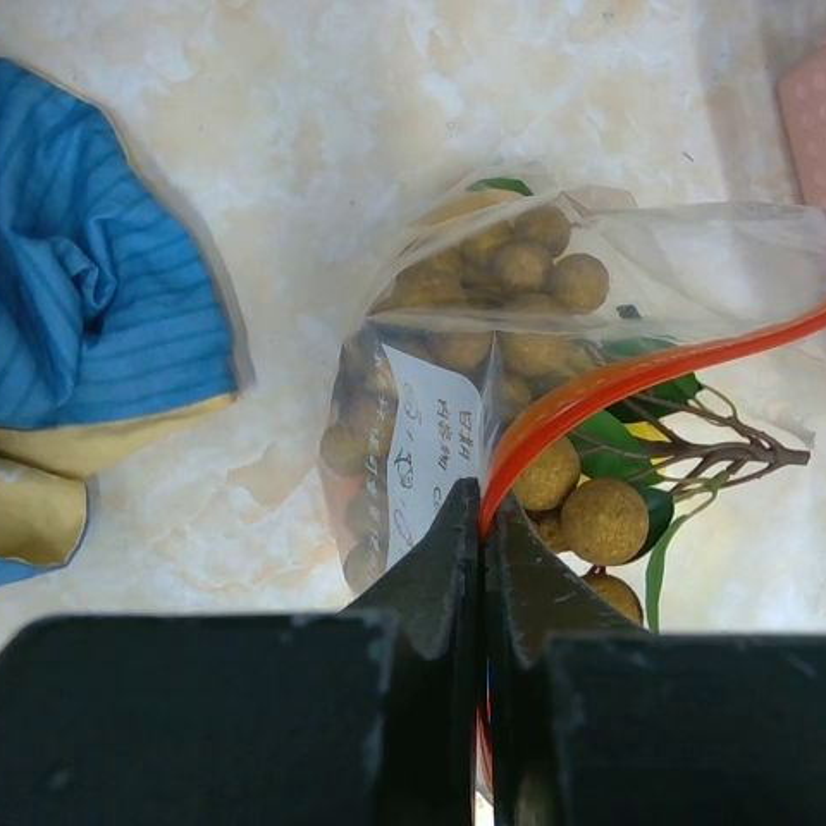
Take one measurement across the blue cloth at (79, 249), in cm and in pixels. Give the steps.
Physical span ≈ 14.7 cm
Edges: (79, 100), (79, 424)
Span in the image = 424 − 100 = 324 px
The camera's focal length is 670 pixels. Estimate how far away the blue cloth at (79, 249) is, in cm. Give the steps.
Depth = focal length × physical span ÷ span in the image = 670 × 14.7 ÷ 324 = 30.4 cm
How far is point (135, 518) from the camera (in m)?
0.34
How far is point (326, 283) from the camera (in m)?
0.34
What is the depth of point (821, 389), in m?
0.39
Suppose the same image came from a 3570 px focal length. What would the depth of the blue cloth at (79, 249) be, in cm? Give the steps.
Depth = focal length × physical span ÷ span in the image = 3570 × 14.7 ÷ 324 = 162.0 cm
